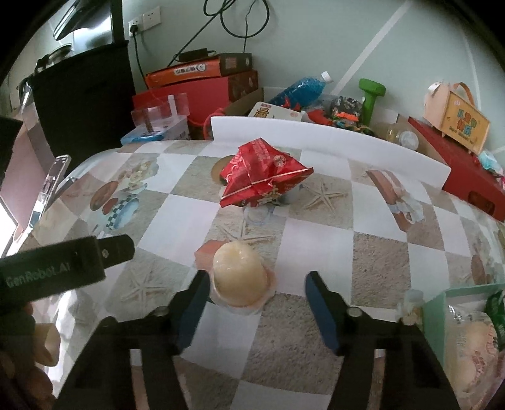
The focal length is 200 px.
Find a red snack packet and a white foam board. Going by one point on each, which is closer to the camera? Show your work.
Red snack packet: pixel (262, 173), depth ≈ 13.8 cm
White foam board: pixel (331, 139), depth ≈ 23.6 cm
Compare the depths: 13.8 < 23.6
Closer to the camera: red snack packet
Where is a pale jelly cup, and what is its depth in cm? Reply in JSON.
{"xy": [238, 278], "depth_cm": 10.5}
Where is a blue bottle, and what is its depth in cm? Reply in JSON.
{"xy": [300, 88], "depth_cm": 37.8}
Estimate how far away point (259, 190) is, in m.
0.136
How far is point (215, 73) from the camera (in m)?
0.315
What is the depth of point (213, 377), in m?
0.089
